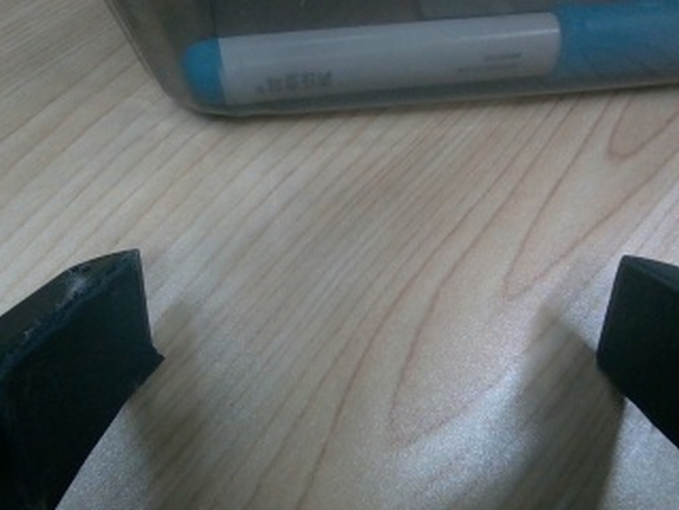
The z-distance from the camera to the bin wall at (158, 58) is one hundred seven millimetres.
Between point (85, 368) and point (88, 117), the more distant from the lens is point (88, 117).
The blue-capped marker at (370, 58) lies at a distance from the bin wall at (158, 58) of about fifty millimetres.
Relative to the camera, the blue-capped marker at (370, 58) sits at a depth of one hundred ten millimetres.
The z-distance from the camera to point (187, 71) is one hundred eight millimetres.
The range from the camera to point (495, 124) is one hundred twenty-six millimetres.
